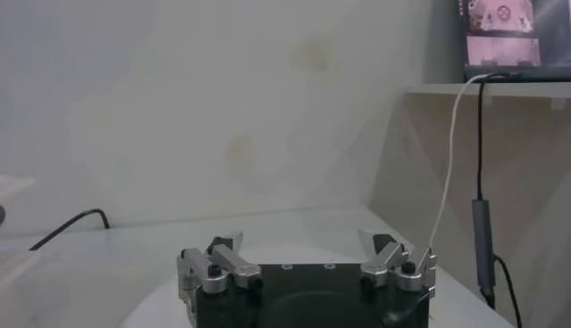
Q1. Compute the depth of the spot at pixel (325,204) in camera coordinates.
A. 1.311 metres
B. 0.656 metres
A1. B.

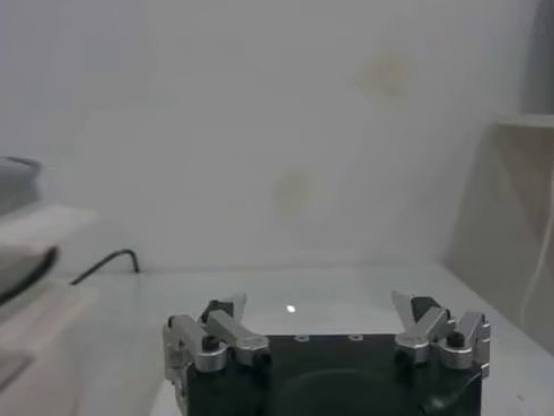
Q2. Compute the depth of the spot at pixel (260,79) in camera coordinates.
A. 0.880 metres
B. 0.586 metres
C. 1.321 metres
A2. B.

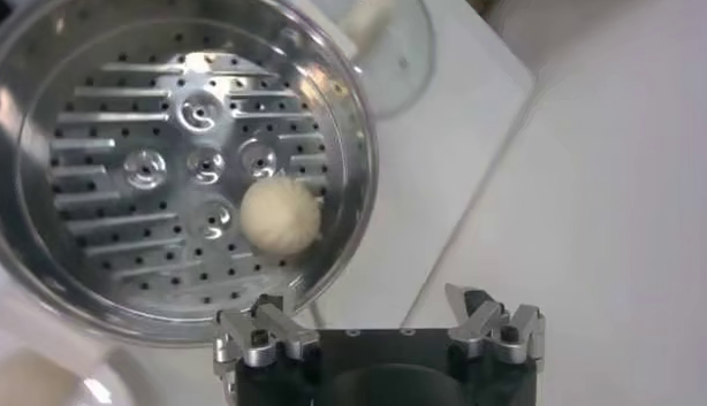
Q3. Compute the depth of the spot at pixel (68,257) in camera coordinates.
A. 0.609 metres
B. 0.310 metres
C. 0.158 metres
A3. B.

